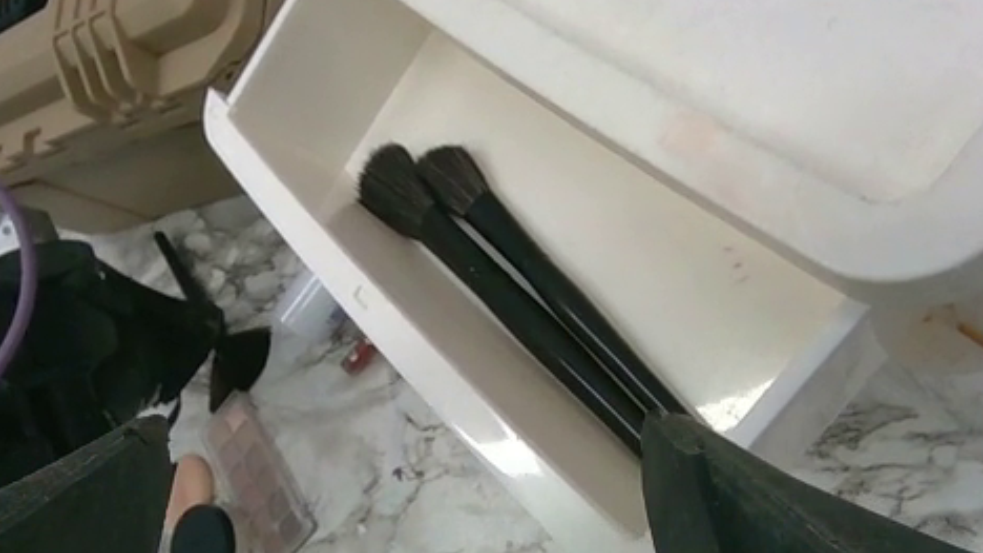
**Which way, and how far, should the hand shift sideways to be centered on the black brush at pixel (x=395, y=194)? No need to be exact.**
Around 0.01 m left.

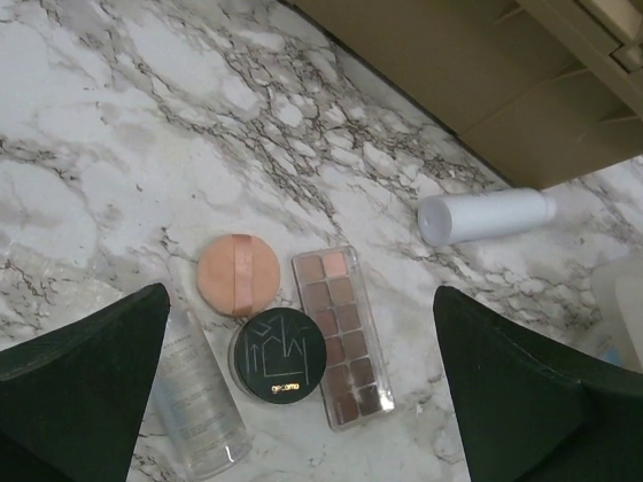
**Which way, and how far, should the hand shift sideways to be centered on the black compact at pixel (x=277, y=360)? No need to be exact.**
Around 0.02 m left.

